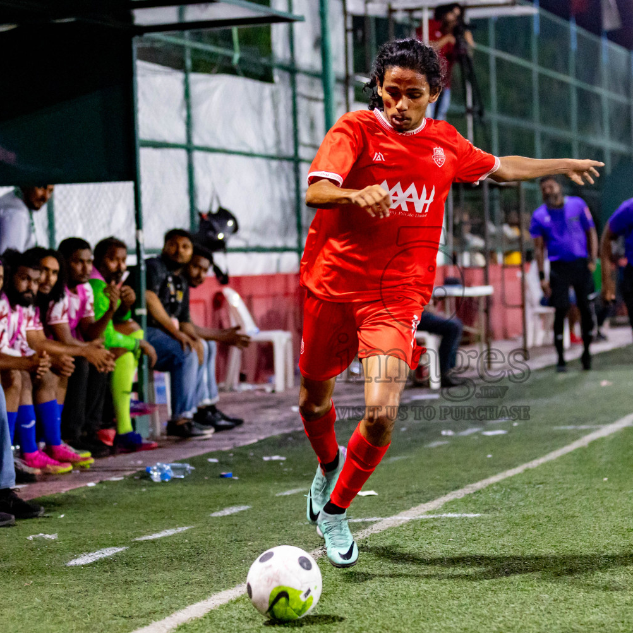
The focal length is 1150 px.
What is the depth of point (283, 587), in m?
4.004
